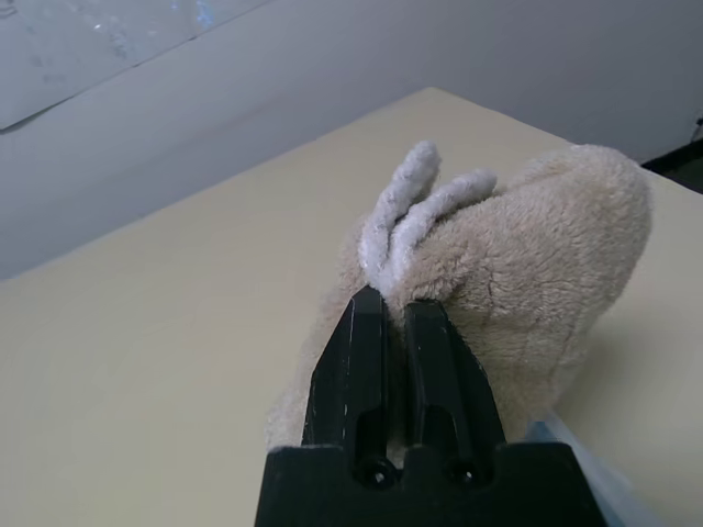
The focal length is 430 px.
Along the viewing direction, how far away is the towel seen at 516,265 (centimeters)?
12.5 centimeters, roughly.
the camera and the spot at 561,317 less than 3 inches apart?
no
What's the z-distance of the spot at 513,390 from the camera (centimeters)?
That's 14.5 centimeters.
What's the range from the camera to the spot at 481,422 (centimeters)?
The spot at 481,422 sits about 8.1 centimeters away.
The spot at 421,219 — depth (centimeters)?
Somewhere near 12.9 centimeters.
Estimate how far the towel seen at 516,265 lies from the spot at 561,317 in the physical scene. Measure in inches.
Looks like 1.0 inches.
